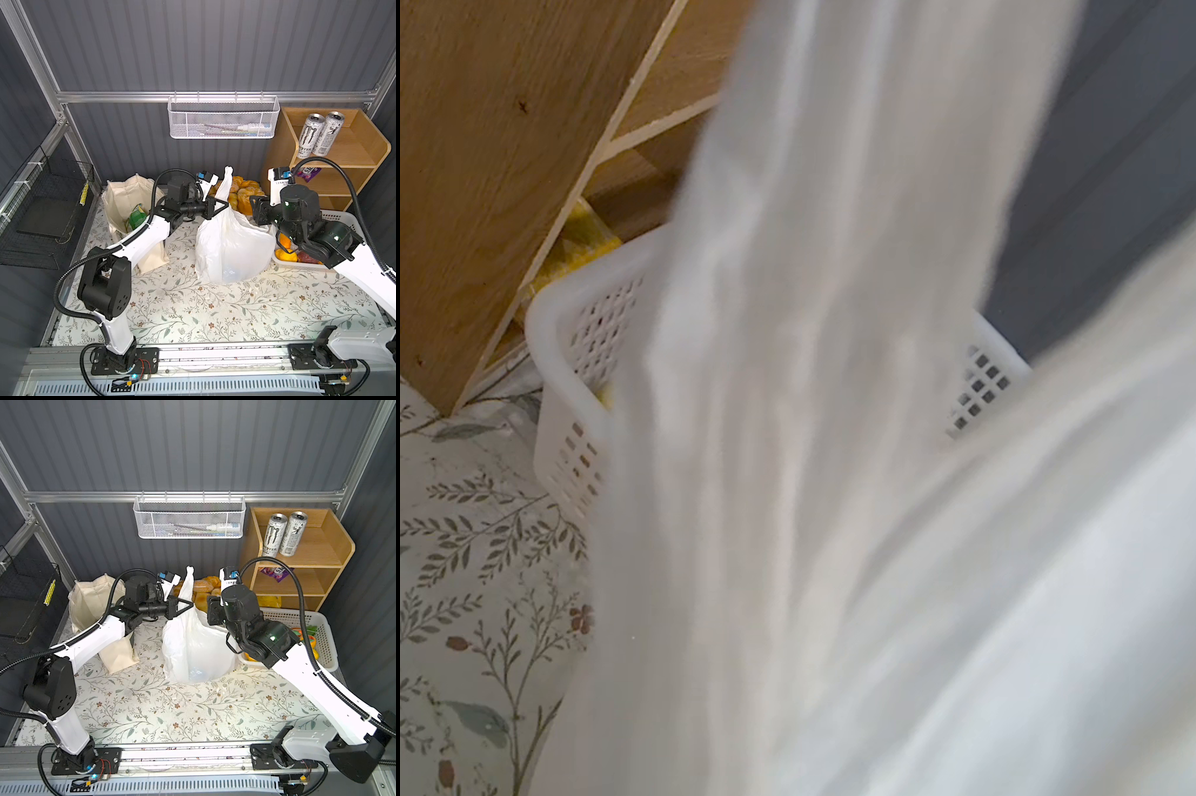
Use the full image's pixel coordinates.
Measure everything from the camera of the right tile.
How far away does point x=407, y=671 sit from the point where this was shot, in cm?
Somewhere near 32.2 cm.

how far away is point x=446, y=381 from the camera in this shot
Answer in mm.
Approximately 388 mm.

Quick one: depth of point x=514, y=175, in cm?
The depth is 32.3 cm.

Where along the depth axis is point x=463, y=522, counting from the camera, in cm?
It's 37.4 cm away.

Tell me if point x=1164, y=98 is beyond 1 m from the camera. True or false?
false

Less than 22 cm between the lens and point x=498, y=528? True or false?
false

